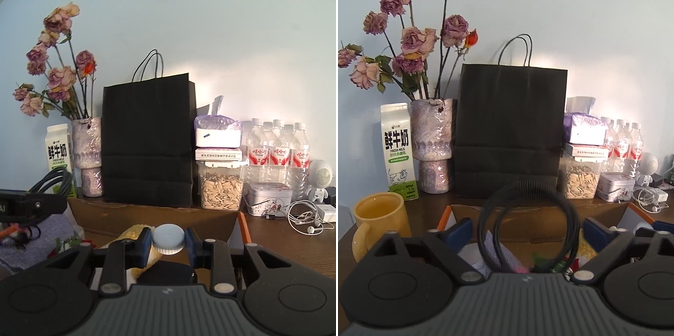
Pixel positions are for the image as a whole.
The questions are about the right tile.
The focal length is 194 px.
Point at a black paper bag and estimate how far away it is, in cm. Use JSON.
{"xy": [510, 129], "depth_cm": 43.8}
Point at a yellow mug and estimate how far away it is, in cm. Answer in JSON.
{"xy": [380, 222], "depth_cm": 20.6}
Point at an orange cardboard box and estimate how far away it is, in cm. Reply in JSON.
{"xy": [536, 223], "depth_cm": 31.3}
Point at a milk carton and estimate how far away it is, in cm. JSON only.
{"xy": [399, 149], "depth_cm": 36.2}
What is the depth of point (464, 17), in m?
0.409
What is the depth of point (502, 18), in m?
0.427
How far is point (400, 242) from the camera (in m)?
0.074
